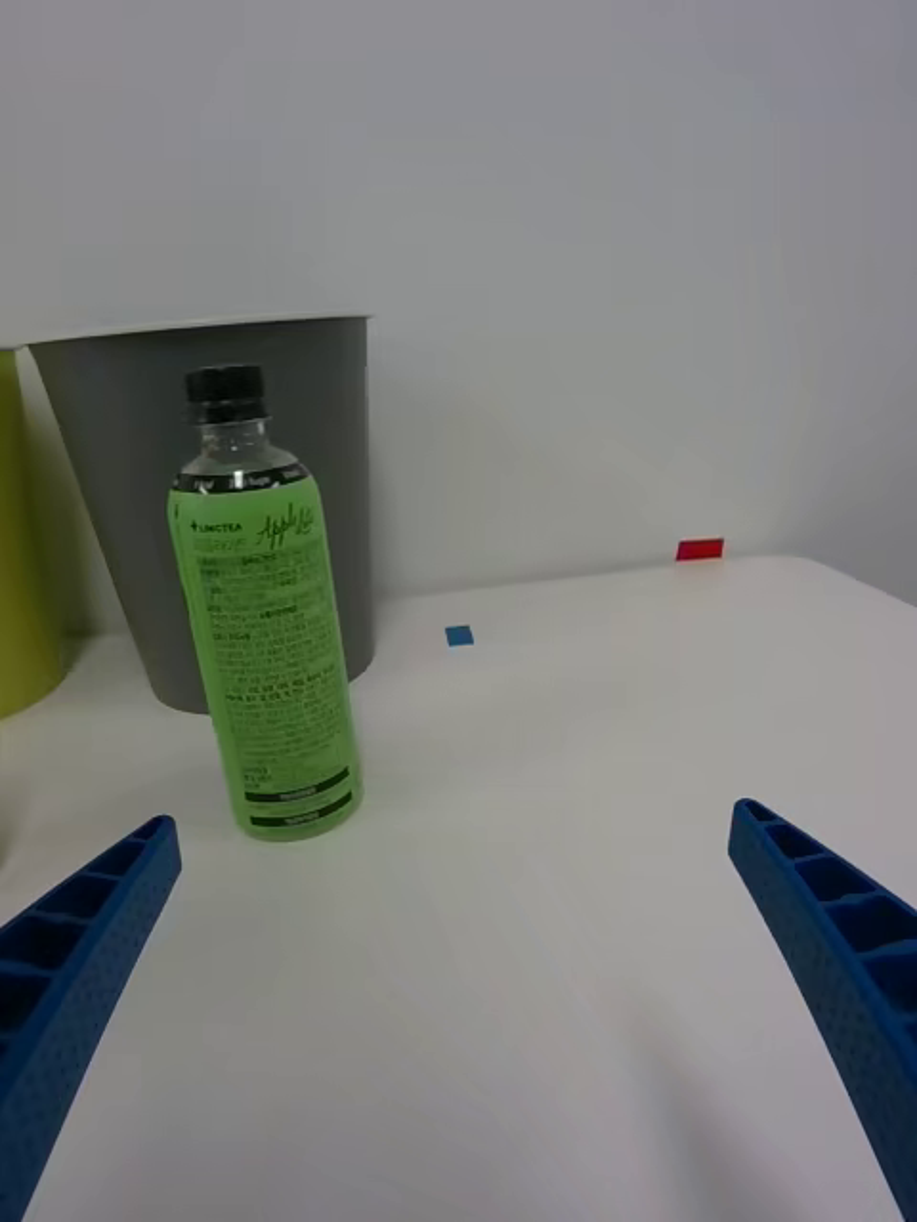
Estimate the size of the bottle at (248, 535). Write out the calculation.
Real size ≈ 20.6 cm
Edge pixels: (220, 367), (299, 838)
Size in pixels = √((299 - 220)² + (838 - 367)²) = 478 px
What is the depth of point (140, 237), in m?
0.516
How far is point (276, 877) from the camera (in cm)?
32.2
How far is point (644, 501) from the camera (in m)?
0.657
